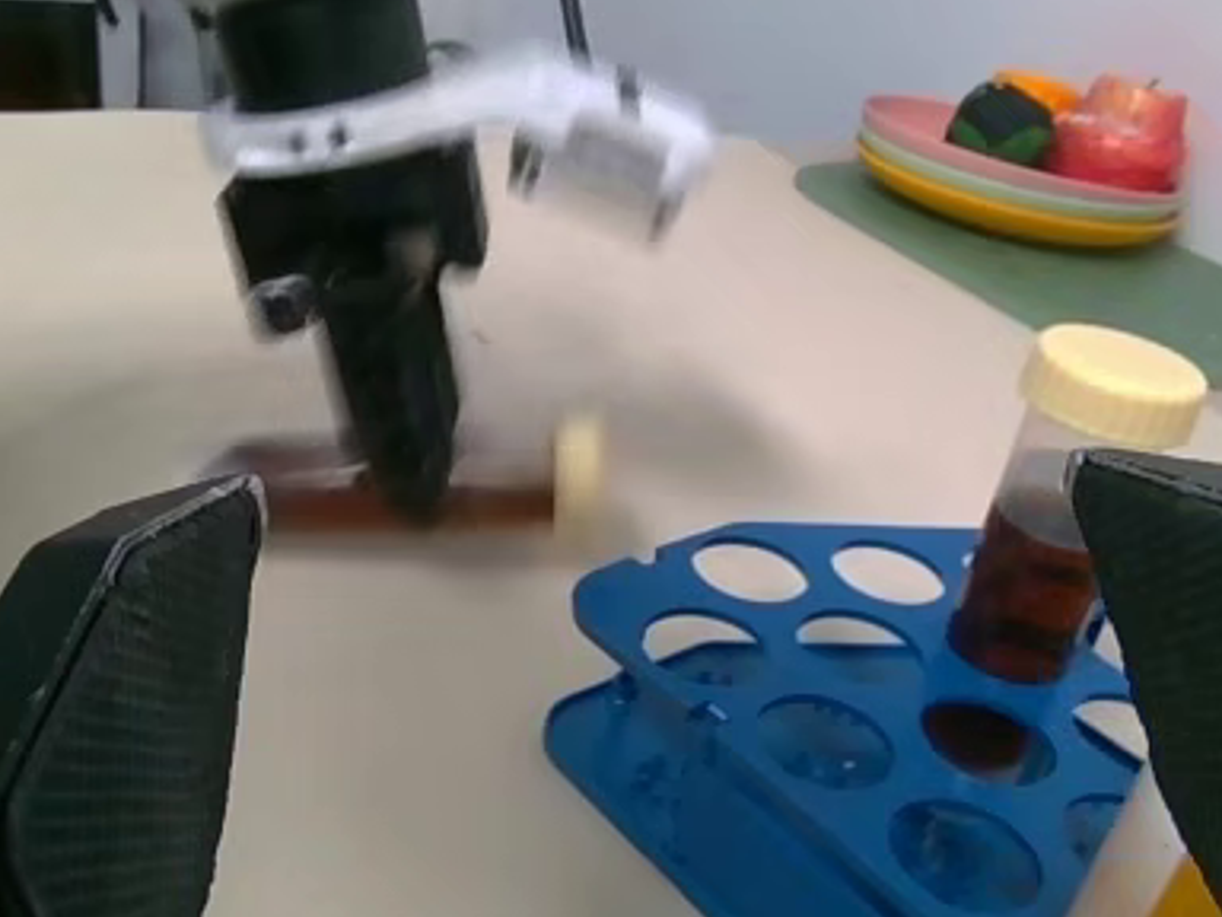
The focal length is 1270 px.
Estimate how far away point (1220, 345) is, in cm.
60.1
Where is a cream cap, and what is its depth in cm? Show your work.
Location: (1105, 383)
Edge pixels: (1032, 359), (1198, 415)
Apparent size = √((1198 − 1032)² + (415 − 359)²) = 175 px
True size ≈ 3.0 cm
Depth = focal length × true size / apparent size = 1270 × 3.0 / 175 = 21.8 cm
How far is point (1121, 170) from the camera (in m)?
0.71
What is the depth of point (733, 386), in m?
0.48
